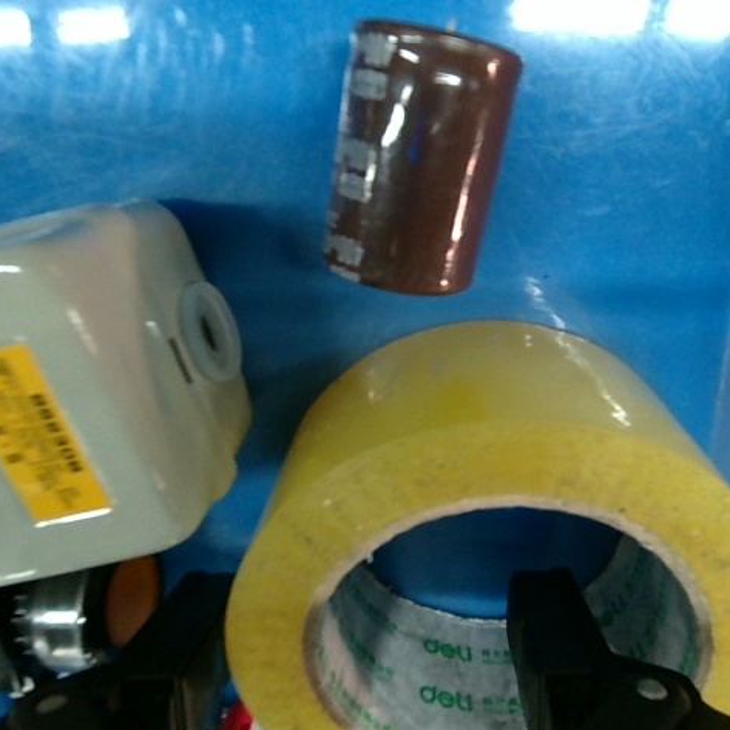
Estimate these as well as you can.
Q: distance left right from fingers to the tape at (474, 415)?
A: 2.0 centimeters right.
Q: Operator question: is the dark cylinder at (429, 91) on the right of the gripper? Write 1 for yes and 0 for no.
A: 1
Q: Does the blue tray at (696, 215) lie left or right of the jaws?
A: Right.
